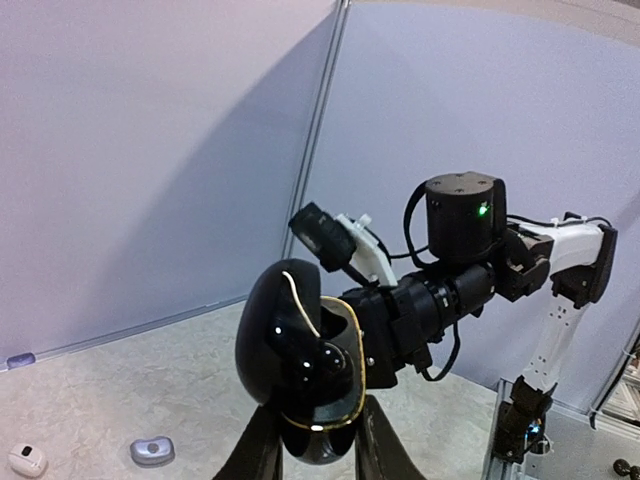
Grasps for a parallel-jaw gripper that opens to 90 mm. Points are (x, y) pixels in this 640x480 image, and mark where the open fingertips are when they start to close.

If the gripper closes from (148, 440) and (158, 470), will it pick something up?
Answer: Yes

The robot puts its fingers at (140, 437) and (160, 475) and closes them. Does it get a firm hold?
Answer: Yes

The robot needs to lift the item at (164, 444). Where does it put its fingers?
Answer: [[129, 439], [176, 471]]

